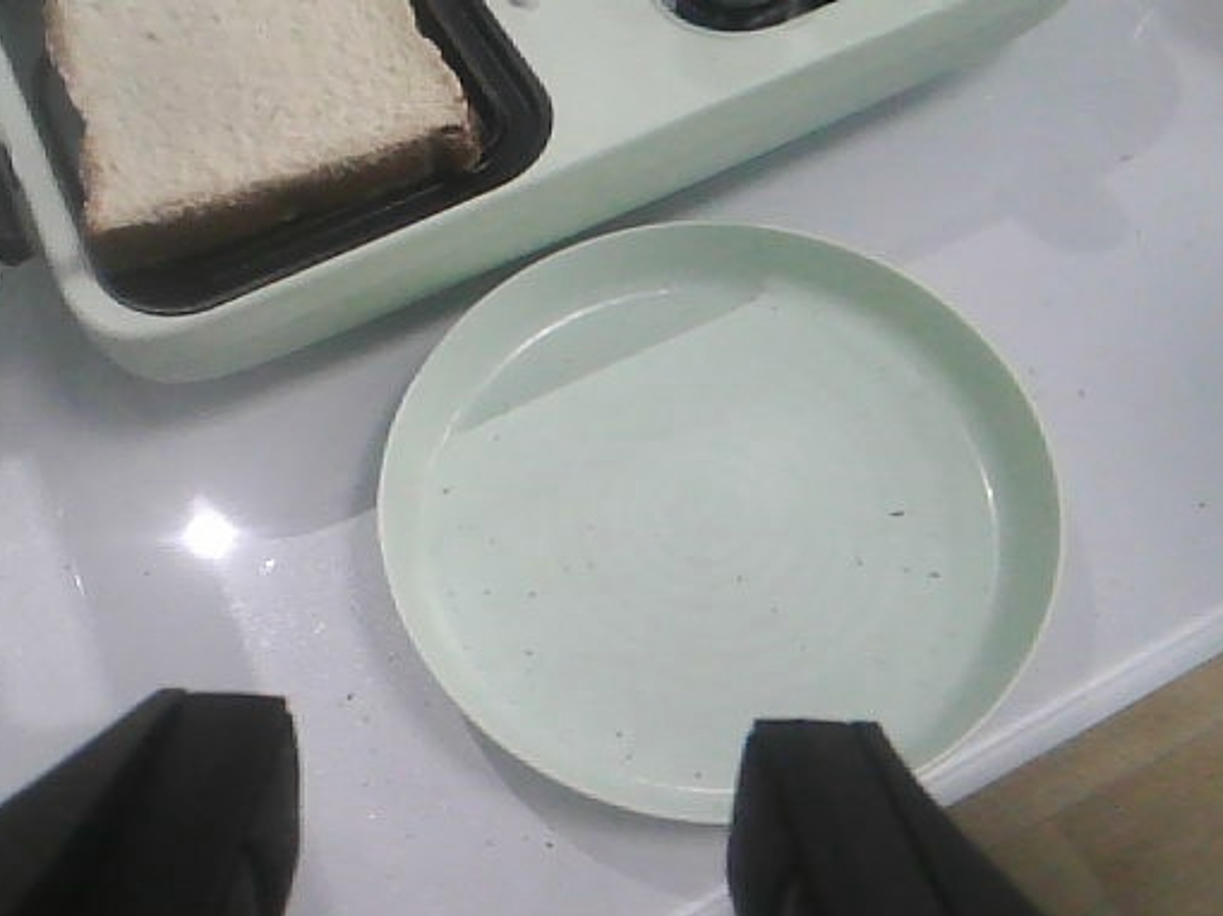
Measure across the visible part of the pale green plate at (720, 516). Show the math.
Real span ≈ 18.5 cm
Opposite edges: (399, 609), (1035, 417)
Span in the image = sqrt((1035 - 399)^2 + (609 - 417)^2) = 664 px
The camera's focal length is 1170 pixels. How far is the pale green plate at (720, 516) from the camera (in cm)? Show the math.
Depth = focal length * real span / span in the image = 1170 * 18.5 / 664 = 32.6 cm
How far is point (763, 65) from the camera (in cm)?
34.2
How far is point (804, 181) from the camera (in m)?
0.40
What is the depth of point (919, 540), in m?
0.33
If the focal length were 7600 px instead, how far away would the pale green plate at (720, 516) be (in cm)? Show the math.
Depth = focal length * real span / span in the image = 7600 * 18.5 / 664 = 211.7 cm
